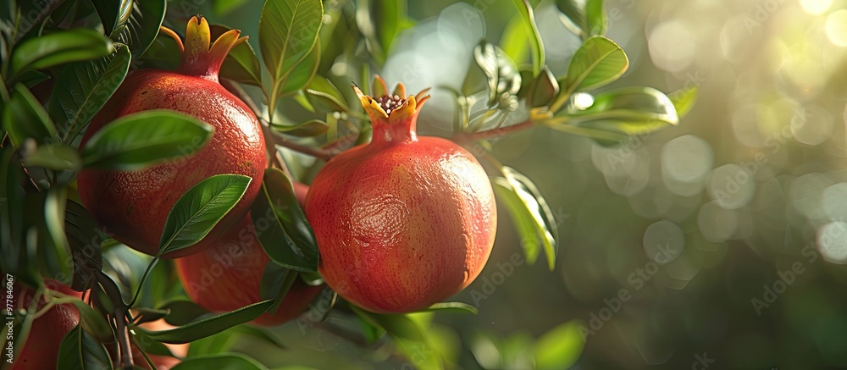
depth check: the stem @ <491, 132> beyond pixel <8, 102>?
yes
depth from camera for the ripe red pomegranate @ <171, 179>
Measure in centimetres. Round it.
40
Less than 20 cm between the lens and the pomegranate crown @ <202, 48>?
no
